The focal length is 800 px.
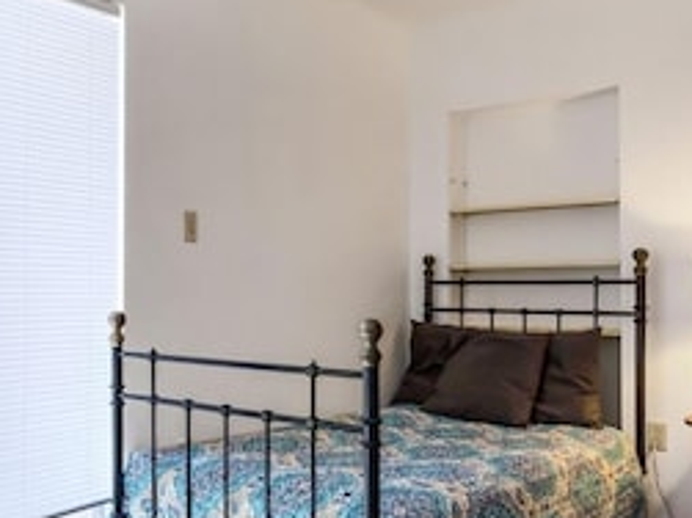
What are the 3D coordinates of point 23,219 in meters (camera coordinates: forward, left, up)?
(2.36, 1.01, 0.13)

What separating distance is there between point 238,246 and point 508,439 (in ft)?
4.09

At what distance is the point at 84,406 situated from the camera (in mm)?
2554

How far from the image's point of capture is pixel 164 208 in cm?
282

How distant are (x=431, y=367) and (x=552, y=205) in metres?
0.93

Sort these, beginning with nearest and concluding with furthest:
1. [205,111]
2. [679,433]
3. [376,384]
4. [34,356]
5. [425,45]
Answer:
[376,384] < [34,356] < [205,111] < [679,433] < [425,45]

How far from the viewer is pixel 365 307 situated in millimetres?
4002

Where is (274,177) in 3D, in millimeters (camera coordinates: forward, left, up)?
(3389, 324, 335)

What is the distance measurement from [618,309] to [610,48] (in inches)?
45.2

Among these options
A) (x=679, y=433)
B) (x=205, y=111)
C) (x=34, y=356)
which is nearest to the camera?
(x=34, y=356)

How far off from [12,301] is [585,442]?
2174 mm

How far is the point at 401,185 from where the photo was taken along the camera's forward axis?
4.32 m

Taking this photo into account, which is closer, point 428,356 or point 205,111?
point 205,111

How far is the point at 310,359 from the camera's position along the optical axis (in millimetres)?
3564

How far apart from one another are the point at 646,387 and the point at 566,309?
47cm

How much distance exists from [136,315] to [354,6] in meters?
2.01

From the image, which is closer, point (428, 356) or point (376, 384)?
point (376, 384)

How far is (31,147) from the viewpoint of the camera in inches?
94.5

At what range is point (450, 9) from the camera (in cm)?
422

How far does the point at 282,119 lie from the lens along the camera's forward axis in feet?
11.3

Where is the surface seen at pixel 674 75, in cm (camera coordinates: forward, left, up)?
(381, -129, 74)

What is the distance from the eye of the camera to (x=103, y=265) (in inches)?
104

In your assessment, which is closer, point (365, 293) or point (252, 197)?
point (252, 197)
